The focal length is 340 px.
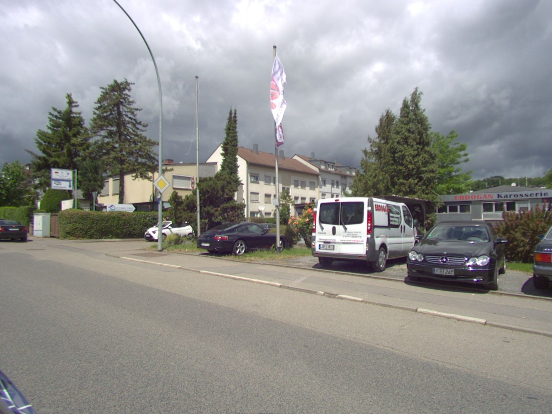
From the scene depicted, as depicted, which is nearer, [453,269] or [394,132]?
[453,269]

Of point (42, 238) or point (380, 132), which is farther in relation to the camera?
point (380, 132)

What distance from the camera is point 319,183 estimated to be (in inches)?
2411

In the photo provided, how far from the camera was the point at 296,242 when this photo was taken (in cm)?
1670

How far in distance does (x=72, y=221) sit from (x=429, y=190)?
26159mm

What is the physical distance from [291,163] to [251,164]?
14023mm

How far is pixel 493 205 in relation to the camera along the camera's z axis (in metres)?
29.9

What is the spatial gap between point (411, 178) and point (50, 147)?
1194 inches

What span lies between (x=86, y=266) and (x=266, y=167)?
4117cm

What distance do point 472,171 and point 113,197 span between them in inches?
1620

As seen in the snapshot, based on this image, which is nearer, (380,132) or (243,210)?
(243,210)

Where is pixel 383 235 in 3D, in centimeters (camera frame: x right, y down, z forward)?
(287, 73, 925)

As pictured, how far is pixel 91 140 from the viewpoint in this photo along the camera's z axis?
2606 cm

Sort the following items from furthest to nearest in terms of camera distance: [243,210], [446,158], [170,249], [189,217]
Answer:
1. [446,158]
2. [243,210]
3. [189,217]
4. [170,249]

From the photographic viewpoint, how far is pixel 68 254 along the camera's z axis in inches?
584

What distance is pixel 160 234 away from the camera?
77.5ft

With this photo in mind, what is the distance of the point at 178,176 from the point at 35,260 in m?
23.2

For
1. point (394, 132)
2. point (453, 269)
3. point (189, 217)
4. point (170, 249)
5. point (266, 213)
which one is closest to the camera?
point (453, 269)

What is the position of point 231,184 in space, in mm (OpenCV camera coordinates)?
(-2278, -1110, 17526)

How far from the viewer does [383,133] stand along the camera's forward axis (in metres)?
30.8

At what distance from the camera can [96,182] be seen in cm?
2494

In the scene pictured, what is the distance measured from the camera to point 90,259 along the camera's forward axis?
41.5 ft

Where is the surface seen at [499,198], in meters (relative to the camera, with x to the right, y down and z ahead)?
(18.91, -0.70, 29.50)
